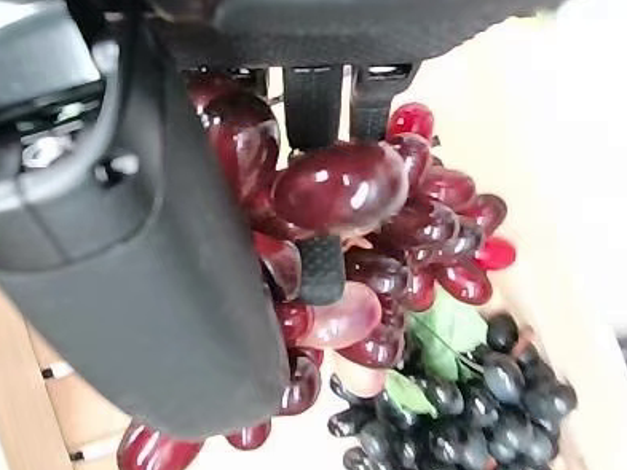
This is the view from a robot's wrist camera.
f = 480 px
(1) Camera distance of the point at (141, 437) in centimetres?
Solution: 14.0 cm
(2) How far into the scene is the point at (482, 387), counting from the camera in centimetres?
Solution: 30.0 cm
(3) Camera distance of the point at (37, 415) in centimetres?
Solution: 28.6 cm
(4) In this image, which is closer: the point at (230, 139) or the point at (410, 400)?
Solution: The point at (230, 139)
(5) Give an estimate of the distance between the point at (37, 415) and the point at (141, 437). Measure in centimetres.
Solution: 19.7 cm
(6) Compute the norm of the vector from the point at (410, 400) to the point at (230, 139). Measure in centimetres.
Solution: 22.4 cm
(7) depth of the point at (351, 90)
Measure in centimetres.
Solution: 13.7 cm
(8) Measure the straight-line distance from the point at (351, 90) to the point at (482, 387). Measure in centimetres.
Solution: 22.4 cm
